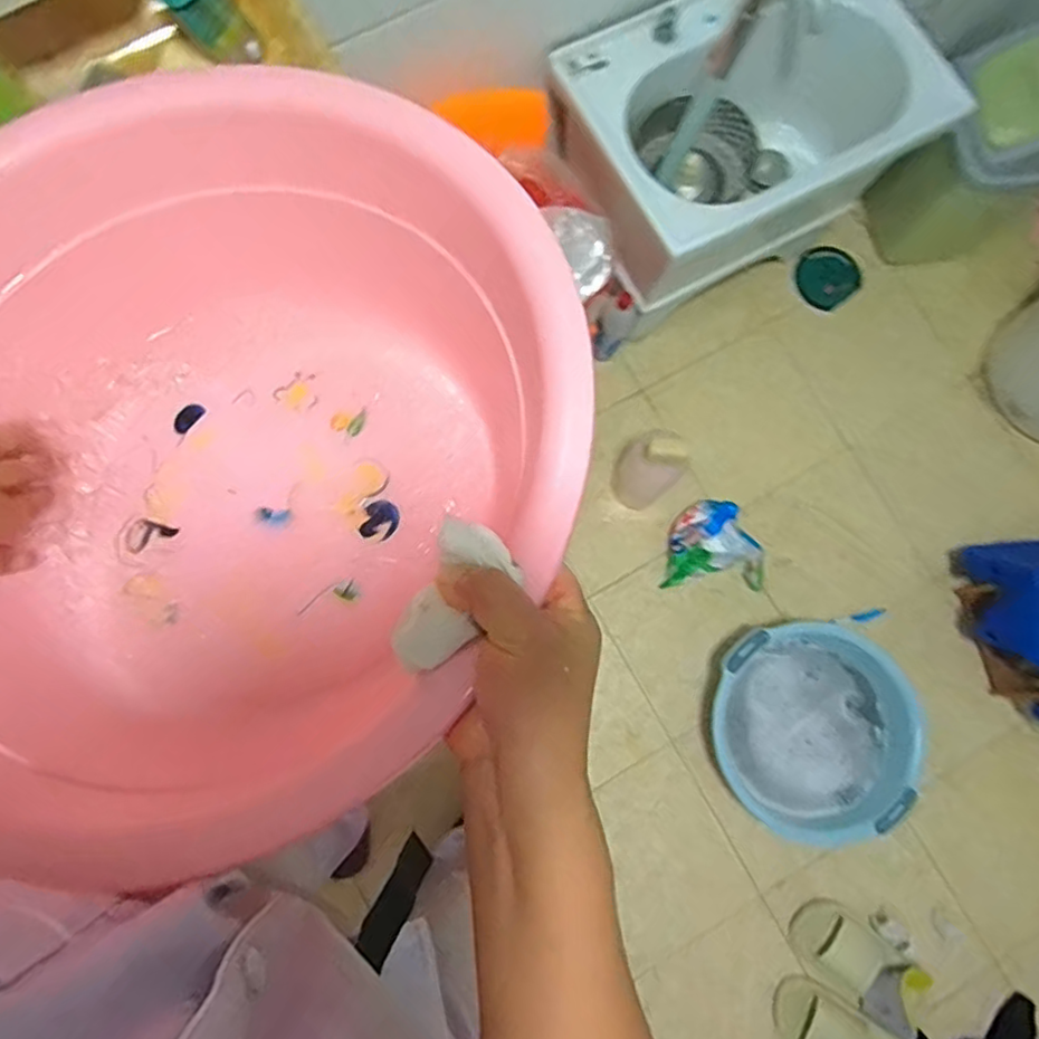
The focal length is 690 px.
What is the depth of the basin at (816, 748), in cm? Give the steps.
Edge pixels: (819, 621), (820, 848)
Physical span ≈ 41.8 cm
Apparent span = √((820 − 819)² + (848 − 621)²) = 227 px
Depth = focal length × physical span / apparent span = 690 × 41.8 / 227 = 127.1 cm
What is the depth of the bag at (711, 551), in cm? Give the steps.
Edge pixels: (666, 551), (763, 551)
Physical span ≈ 19.4 cm
Apparent span = 763 − 666 = 97 px
Depth = focal length × physical span / apparent span = 690 × 19.4 / 97 = 138.0 cm
